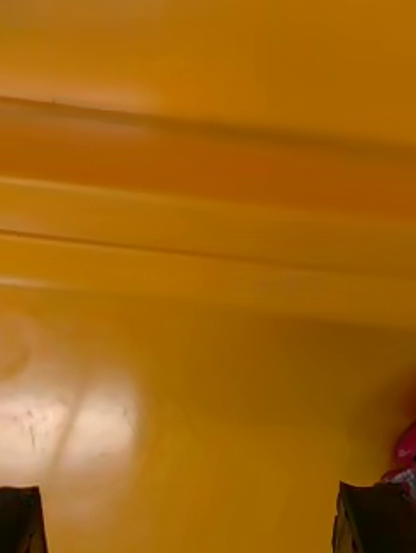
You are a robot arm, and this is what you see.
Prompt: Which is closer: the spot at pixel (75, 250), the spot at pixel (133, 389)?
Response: The spot at pixel (75, 250)

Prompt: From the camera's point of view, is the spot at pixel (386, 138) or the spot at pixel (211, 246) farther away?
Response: The spot at pixel (386, 138)

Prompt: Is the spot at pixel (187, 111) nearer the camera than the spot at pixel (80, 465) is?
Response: Yep

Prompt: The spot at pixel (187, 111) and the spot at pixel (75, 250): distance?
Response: ~7.2 centimetres

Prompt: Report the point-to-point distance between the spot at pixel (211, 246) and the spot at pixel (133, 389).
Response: ~11.2 centimetres

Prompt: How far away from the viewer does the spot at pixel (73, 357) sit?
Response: ~26.0 centimetres

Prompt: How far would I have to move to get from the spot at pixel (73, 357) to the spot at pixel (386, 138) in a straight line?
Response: ~14.1 centimetres

